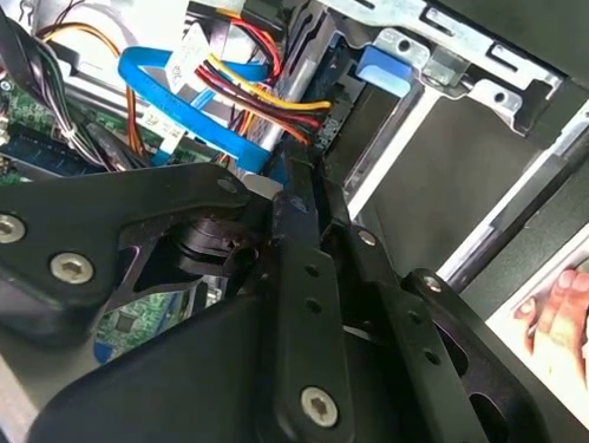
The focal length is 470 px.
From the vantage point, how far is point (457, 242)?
0.658ft

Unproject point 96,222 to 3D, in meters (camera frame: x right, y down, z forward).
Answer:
(-0.034, 0.000, 0.078)

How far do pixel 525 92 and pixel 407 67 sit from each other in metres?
0.04

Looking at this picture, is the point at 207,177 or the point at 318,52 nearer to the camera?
the point at 207,177

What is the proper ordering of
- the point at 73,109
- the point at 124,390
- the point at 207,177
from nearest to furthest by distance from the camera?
the point at 124,390 → the point at 207,177 → the point at 73,109

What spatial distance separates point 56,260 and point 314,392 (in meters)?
0.04

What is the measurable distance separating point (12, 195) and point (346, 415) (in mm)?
62

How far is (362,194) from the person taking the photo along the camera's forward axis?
172 mm

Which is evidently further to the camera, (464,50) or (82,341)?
(464,50)

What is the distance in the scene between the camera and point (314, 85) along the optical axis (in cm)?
15.5

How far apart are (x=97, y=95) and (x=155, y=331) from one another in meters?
0.21

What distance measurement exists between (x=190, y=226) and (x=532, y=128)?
10.7cm

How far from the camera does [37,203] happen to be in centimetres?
7.5

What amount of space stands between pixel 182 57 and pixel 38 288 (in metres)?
0.12

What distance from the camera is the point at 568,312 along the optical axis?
1.271ft

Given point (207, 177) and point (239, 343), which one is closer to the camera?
point (239, 343)

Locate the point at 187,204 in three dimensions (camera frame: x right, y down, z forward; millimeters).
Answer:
(-22, -3, 97)

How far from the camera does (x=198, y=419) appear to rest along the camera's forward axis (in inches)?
2.43

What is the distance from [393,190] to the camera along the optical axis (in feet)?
0.95

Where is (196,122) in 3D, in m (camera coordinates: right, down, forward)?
(-0.031, -0.032, 0.147)

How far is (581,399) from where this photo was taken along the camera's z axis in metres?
0.41

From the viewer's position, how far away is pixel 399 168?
0.29 metres

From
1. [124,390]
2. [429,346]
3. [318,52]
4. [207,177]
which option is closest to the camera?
[124,390]
